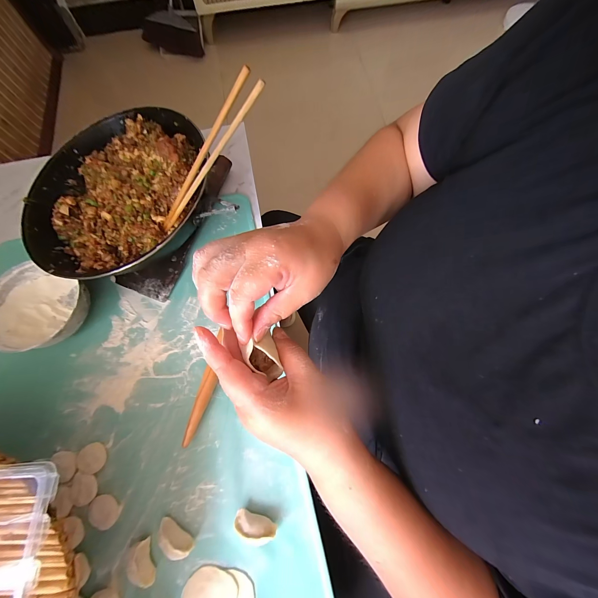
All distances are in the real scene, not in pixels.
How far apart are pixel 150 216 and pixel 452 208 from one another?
1.301ft

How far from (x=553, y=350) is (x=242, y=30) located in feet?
7.31

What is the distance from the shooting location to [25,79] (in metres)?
1.28

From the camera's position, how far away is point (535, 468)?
5.11 inches

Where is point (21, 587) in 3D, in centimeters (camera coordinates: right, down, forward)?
(-25.3, 26.3, 23.0)

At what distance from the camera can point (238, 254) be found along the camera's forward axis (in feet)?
0.56

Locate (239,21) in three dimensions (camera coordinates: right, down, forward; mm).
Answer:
(-350, -1637, 1488)

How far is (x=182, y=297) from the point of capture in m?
0.44

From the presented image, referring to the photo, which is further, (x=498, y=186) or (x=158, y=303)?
(x=158, y=303)

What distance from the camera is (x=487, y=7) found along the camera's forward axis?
4.995 feet

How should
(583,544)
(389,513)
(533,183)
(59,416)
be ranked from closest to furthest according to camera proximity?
1. (583,544)
2. (533,183)
3. (389,513)
4. (59,416)

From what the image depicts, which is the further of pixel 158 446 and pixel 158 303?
pixel 158 303

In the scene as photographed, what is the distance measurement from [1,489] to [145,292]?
10.90 inches

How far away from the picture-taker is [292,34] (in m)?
1.57

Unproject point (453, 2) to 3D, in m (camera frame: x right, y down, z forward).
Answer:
(0.922, -1.768, 1.500)

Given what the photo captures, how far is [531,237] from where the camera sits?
0.14m

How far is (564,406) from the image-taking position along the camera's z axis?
12.7 cm

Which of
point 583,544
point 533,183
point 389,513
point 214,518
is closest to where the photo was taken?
point 583,544

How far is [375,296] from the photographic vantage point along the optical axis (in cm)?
22.4

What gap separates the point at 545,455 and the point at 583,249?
0.351ft

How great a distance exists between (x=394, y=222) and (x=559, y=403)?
17.8cm

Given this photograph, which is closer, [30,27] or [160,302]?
[160,302]

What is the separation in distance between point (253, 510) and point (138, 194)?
1.585ft
